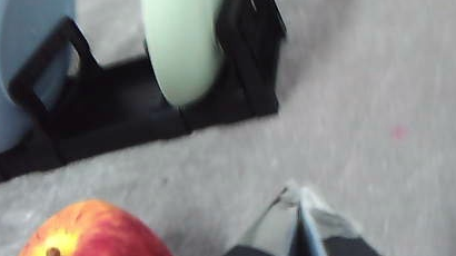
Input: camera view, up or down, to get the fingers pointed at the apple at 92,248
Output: Down
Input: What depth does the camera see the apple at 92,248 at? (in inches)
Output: 8.5 inches
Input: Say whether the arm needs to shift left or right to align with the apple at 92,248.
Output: Left
